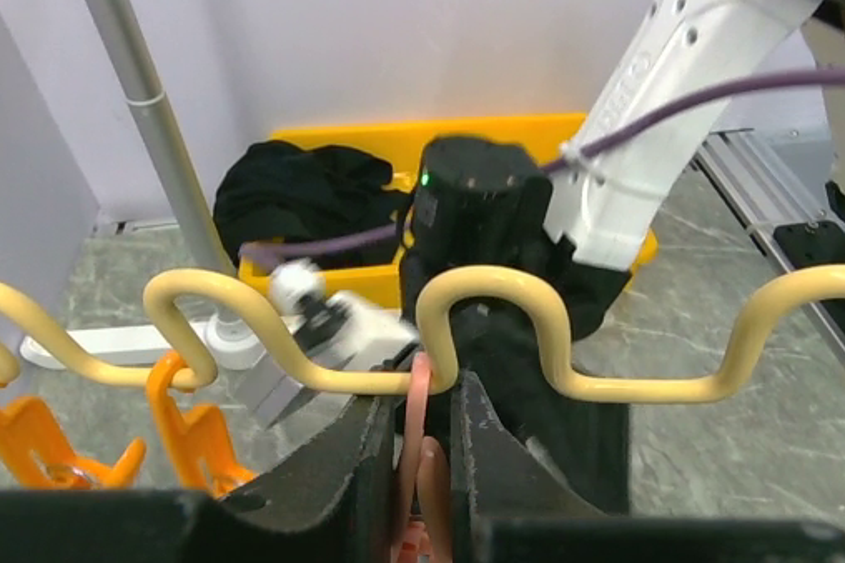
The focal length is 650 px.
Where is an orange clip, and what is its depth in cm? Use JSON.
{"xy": [24, 432], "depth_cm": 16.0}
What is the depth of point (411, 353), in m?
0.307
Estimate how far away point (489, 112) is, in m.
0.750
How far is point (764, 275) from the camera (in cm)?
64.4
